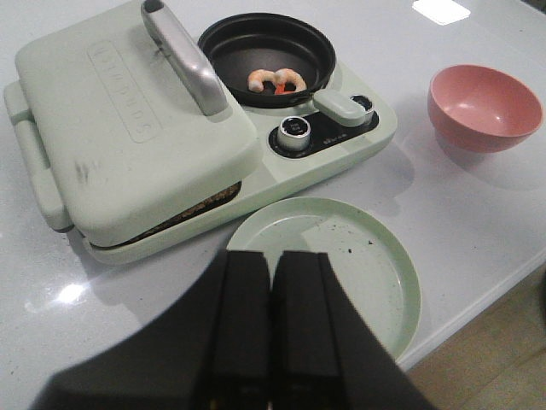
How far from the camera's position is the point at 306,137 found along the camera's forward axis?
0.419 m

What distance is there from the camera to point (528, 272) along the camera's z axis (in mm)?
438

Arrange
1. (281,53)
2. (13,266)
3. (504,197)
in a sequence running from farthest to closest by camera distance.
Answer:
(281,53), (504,197), (13,266)

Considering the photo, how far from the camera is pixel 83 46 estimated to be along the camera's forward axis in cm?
41.4

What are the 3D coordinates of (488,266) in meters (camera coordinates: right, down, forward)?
(0.220, 0.080, 0.435)

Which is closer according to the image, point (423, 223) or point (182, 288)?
point (182, 288)

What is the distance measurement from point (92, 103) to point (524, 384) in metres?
1.275

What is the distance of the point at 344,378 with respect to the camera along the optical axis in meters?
0.070

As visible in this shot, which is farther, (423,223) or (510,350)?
(510,350)

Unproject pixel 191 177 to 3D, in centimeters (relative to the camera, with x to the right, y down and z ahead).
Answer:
(-6.5, -0.8, 33.4)

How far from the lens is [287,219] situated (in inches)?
17.33

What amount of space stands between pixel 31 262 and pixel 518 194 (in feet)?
1.725

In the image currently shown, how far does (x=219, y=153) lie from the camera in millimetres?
341

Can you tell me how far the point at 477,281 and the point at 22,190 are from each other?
475mm

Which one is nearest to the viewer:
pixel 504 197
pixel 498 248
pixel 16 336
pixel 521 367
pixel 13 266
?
pixel 16 336

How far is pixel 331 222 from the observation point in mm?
444

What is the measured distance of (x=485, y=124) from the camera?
1.767 ft

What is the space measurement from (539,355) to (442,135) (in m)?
1.024

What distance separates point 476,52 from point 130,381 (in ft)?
2.436

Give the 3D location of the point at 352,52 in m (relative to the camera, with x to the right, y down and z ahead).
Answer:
(0.122, -0.208, 0.650)

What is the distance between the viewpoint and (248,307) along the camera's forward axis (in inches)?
3.58

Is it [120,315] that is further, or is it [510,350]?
[510,350]
